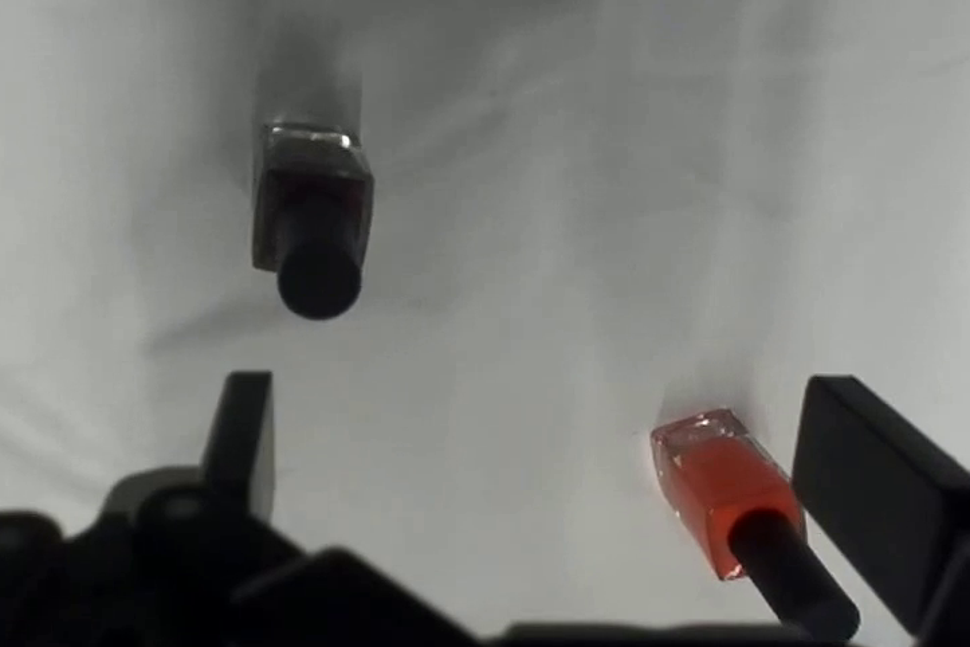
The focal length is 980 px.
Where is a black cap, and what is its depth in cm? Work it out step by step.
Pixel: (798, 588)
Opposite edges: (766, 600), (819, 561)
Apparent size = sqrt((819 - 766)^2 + (600 - 561)^2) = 66 px
Real size: about 1.7 cm
Distance = focal length * real size / apparent size = 980 * 1.7 / 66 = 25.2 cm
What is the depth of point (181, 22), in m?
0.256
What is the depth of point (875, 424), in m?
0.138
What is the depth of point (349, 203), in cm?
22.3
